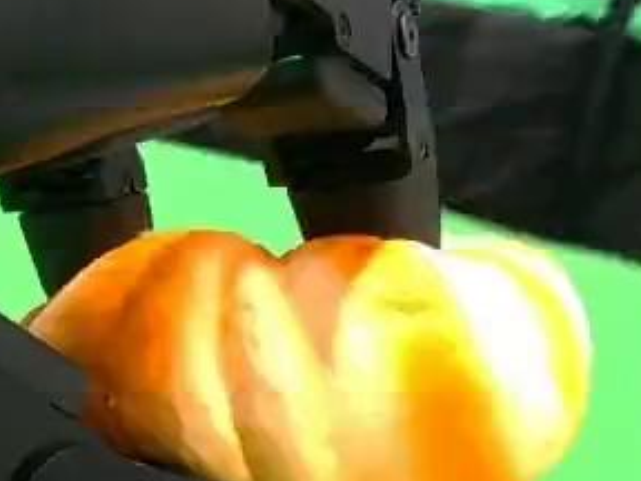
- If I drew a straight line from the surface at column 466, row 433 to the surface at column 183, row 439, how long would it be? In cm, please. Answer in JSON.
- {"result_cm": 3.9}
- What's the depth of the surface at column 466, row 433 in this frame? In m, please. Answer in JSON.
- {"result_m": 0.119}
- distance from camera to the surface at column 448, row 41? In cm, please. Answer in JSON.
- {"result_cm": 86.9}
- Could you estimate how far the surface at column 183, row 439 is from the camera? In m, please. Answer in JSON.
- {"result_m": 0.110}
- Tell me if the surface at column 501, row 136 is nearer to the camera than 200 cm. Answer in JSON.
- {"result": true}
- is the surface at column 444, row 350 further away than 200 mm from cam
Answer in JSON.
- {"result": false}
